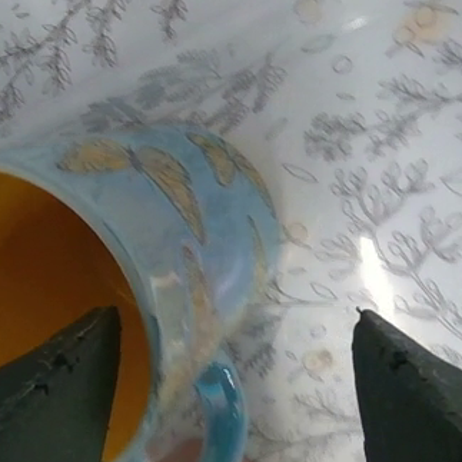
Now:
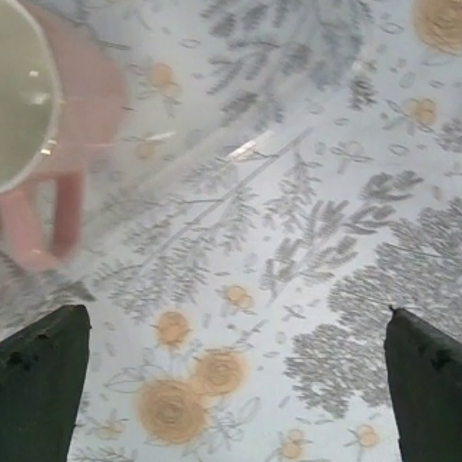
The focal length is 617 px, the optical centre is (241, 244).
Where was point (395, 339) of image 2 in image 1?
on the gripper
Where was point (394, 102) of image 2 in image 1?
out of view
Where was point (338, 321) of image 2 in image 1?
out of view
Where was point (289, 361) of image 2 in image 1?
out of view
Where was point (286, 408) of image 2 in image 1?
out of view
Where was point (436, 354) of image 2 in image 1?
on the gripper
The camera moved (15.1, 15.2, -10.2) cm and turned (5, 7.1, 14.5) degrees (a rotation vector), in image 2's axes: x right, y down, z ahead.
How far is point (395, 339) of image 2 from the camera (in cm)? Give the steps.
Same point in image 1: it moves with the camera, so can't triangulate
Depth ~ 14.1 cm
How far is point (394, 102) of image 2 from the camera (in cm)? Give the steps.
Same point in image 1: out of view, so can't triangulate
Depth ~ 32.8 cm
